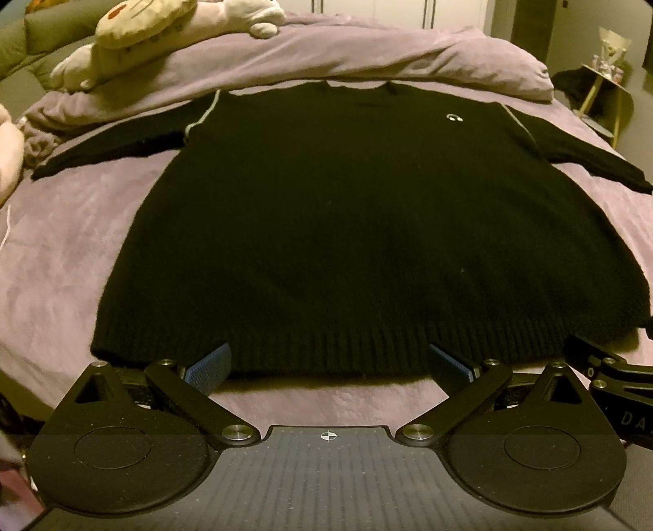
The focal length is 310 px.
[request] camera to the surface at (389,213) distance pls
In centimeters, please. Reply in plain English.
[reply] The surface at (389,213) has a depth from the camera of 28.7cm.
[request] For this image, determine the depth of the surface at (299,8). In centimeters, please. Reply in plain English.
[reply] The surface at (299,8) is at a depth of 161.2cm.
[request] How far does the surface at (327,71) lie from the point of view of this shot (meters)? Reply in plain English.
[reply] The camera sees the surface at (327,71) at a depth of 0.642m.
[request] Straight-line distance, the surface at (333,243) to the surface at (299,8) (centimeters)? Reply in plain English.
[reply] A straight line from the surface at (333,243) to the surface at (299,8) would be 233.4cm long.
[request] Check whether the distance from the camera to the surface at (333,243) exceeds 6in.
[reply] Yes
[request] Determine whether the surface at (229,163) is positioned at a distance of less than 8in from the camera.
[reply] No
